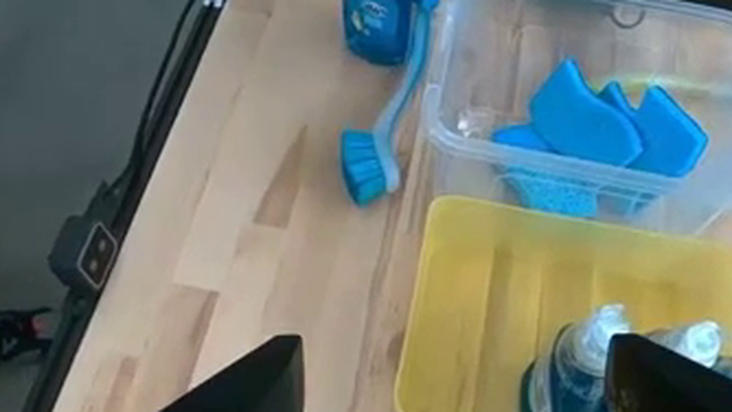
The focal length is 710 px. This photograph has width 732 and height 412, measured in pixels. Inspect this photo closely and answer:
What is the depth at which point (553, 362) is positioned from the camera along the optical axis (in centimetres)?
46.4

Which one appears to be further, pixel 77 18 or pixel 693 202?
pixel 77 18

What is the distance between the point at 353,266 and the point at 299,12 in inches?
12.02

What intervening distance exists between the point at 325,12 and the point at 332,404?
420 mm

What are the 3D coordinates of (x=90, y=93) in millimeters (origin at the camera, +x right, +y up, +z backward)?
(-667, 273, -1775)

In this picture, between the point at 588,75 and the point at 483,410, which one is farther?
the point at 588,75

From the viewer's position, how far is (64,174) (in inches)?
64.88

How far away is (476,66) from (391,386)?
13.69 inches

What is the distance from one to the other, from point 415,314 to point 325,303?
0.248 feet

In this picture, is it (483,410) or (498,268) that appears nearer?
(483,410)

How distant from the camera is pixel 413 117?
696 mm

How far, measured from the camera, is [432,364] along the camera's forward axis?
565mm

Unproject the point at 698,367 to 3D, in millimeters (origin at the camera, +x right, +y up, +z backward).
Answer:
(44, -21, -90)

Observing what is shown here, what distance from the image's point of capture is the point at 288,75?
2.359 ft

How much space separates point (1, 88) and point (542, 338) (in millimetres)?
1630

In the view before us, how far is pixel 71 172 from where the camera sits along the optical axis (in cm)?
165.2

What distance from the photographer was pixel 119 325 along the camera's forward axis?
57.9 centimetres

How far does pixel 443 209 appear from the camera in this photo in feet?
1.896

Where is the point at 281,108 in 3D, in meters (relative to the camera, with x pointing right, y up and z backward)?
(-0.080, 0.094, -0.697)

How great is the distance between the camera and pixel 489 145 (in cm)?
49.5

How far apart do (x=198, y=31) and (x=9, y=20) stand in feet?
4.611

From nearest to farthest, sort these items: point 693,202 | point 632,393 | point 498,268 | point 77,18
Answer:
point 632,393
point 693,202
point 498,268
point 77,18

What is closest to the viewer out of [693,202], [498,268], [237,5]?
[693,202]
